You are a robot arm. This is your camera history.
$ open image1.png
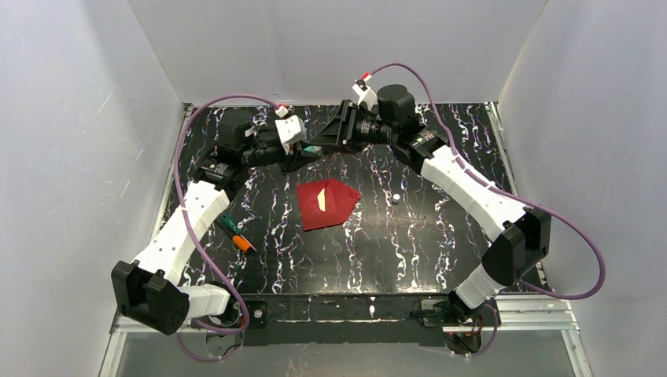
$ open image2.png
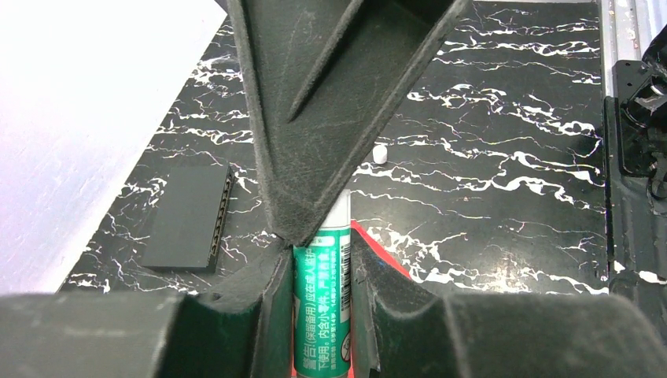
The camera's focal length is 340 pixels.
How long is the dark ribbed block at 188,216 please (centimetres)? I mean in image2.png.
16.0 centimetres.
